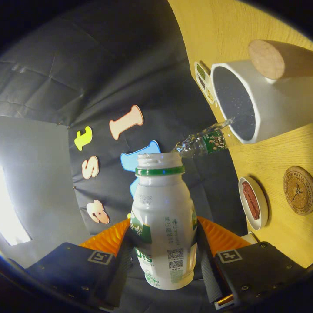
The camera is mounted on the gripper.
farther from camera: the point at [213, 201] or the small white dish at pixel [252, 202]?
=> The point at [213, 201]
What's the depth of the white juice bottle at pixel [163, 217] in this frame? (Unit: millimeters)
=> 90 mm
Now determine: the point at [76, 239] or the point at [112, 195], which is farther from the camera?
=> The point at [76, 239]
I'd like the distance from the camera to the point at [201, 139]. (Unit: millimeters)
=> 331 mm
From the camera's point of view, is the point at [155, 218] or the point at [79, 228] farther away?
=> The point at [79, 228]
The point at [248, 210] is how far from the camera? (Unit: millimeters)
=> 324 mm
